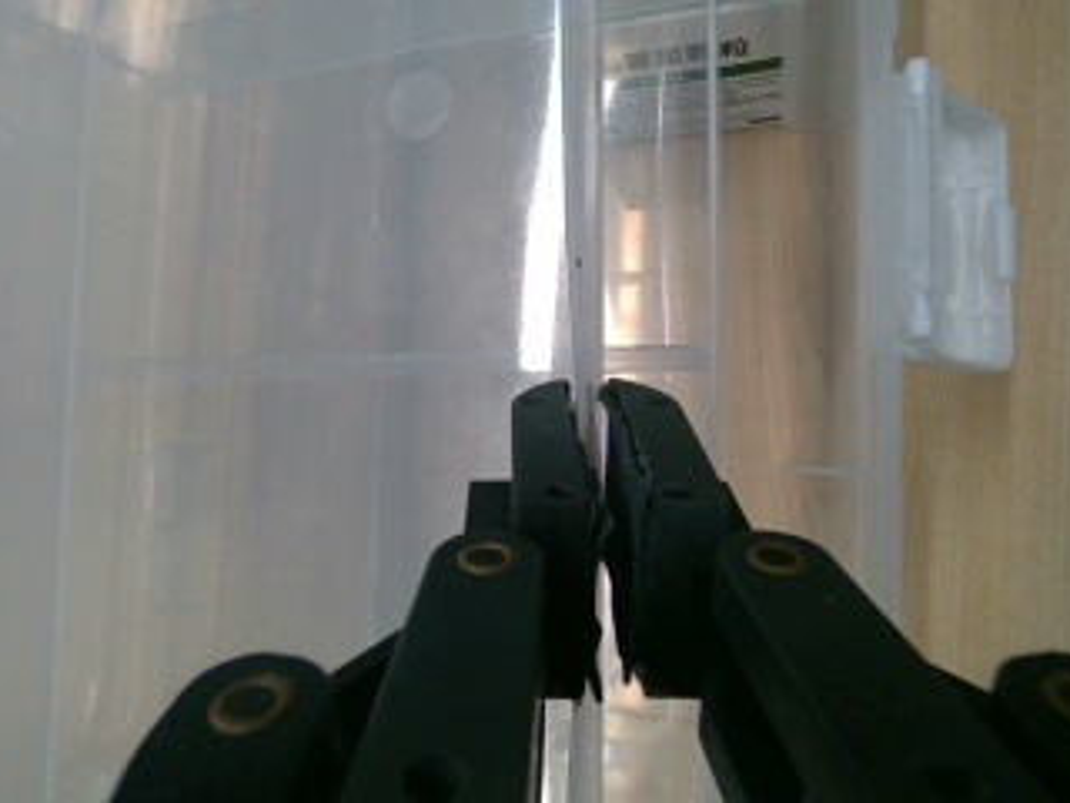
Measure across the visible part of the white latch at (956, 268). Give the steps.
True span ~ 6.7 cm
Opposite edges: (956, 98), (956, 363)
Span in pixels = 363 - 98 = 265 px
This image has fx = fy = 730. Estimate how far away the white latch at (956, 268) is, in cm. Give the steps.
Distance = focal length * true span / span in pixels = 730 * 6.7 / 265 = 18.5 cm
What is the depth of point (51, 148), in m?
0.258
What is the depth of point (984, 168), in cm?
18.8
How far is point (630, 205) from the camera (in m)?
0.279
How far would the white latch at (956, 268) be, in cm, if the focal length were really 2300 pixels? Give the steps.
Distance = focal length * true span / span in pixels = 2300 * 6.7 / 265 = 58.2 cm
